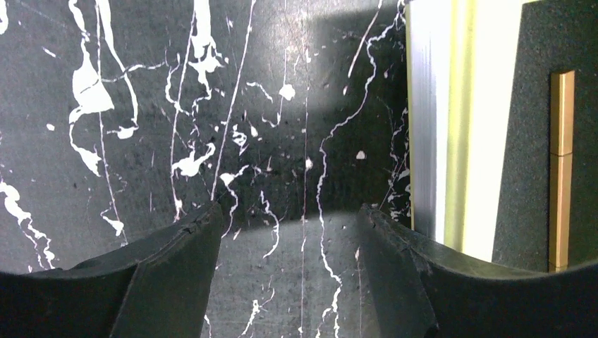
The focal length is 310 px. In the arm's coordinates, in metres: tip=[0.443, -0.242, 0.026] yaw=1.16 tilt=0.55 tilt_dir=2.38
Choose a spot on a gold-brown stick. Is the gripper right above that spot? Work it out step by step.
Gold-brown stick: at (561, 169)
Going straight down, the gripper lands at: (286, 202)
Gap right in the image ~ 0.141 m
Gap up in the image ~ 0.016 m
Image right, in the arm's axes = (cos(yaw), sin(yaw)) = (cos(1.16), sin(1.16)) = (0.399, 0.917)
Image up, in the arm's axes = (-sin(yaw), cos(yaw)) = (-0.917, 0.399)
Move = gap right * image right + gap up * image up = 0.141 * (0.399, 0.917) + 0.016 * (-0.917, 0.399) = (0.042, 0.136) m
Goal = tip + move = (0.443, -0.242) + (0.042, 0.136) = (0.485, -0.106) m
Length of the move = sqrt(0.042**2 + 0.136**2) = 0.142 m
Lined up (within 0.02 m)? 0.142 >= 0.02, so no
